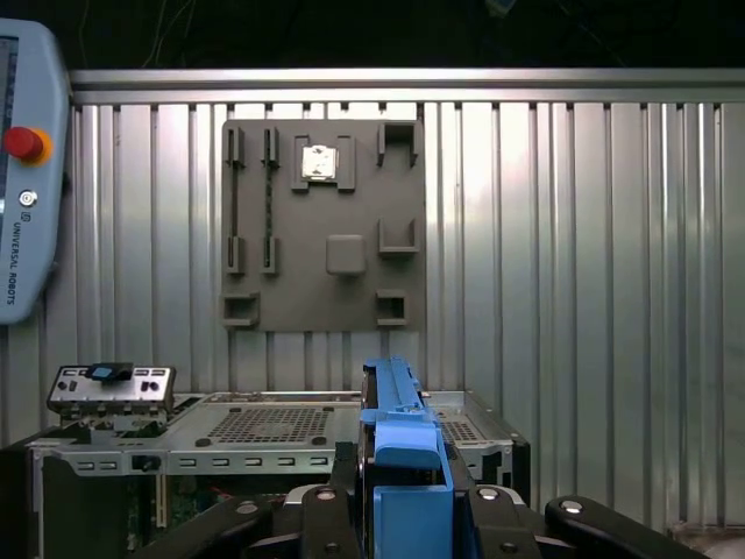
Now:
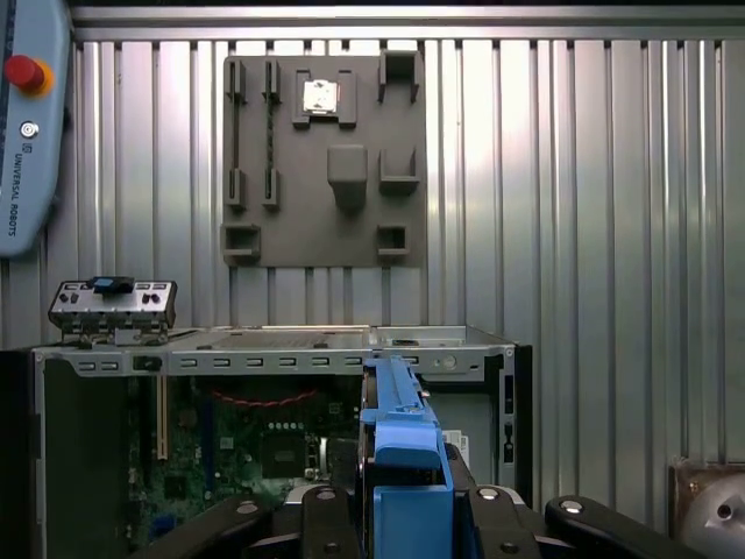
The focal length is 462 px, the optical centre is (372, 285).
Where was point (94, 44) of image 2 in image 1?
[93, 107]
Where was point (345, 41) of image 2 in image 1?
[344, 103]
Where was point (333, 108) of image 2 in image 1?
[332, 175]
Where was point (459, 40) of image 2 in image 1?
[458, 102]
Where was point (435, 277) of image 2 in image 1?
[434, 341]
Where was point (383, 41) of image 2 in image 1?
[382, 103]
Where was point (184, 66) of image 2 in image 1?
[183, 129]
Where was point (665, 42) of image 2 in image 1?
[664, 105]
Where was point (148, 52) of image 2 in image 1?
[147, 115]
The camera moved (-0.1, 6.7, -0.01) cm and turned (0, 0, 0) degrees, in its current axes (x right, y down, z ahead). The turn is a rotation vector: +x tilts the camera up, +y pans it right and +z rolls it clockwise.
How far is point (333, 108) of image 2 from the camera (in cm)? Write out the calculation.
In image 1: (332, 175)
Lens distortion: small
Without the rotation = (332, 175) rotated by (0, 0, 0) degrees = (332, 175)
Disparity in y = 175 - 108 = 67 px
Pixels from centre = 175 - 285 = -110 px
Depth = (focal length * move down - pixels from centre * move ahead) / disparity = (462 * 6.7 - (-110) * (-0.01)) / 67 = (3095.4 - 1.1) / 67 = 3094.3 / 67 = 46.2 cm
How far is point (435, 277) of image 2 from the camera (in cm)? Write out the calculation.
In image 1: (434, 341)
Lens distortion: small
Without the rotation = (434, 341) rotated by (0, 0, 0) degrees = (434, 341)
Disparity in y = 341 - 277 = 64 px
Pixels from centre = 341 - 285 = 56 px
Depth = (focal length * move down - pixels from centre * move ahead) / disparity = (462 * 6.7 - 56 * (-0.01)) / 64 = (3095.4 - (-0.56)) / 64 = 3095.96 / 64 = 48.4 cm
